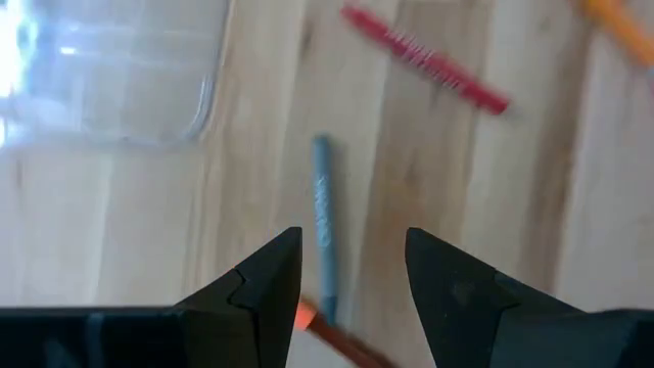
Compared with the grey-blue crayon at (324, 227), does the red crayon at (424, 57) have more room between it and the photo's bottom edge? yes
Which way, left or right, should the view swing so the shot moves off the grey-blue crayon at (324, 227) and onto the red crayon at (424, 57)? right
If the red crayon at (424, 57) tows the grey-blue crayon at (324, 227) behind it, which way is the pair heading in the image, right or left? right
